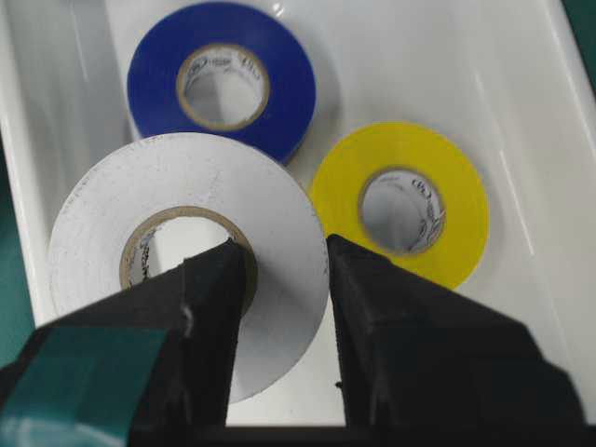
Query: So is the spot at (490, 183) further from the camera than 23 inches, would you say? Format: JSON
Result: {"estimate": false}
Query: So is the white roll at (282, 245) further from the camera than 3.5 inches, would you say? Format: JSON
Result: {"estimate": true}
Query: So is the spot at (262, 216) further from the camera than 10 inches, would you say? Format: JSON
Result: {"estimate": false}
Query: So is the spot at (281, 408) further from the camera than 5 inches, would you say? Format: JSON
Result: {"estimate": true}
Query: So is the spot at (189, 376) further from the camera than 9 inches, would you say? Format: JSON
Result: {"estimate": false}
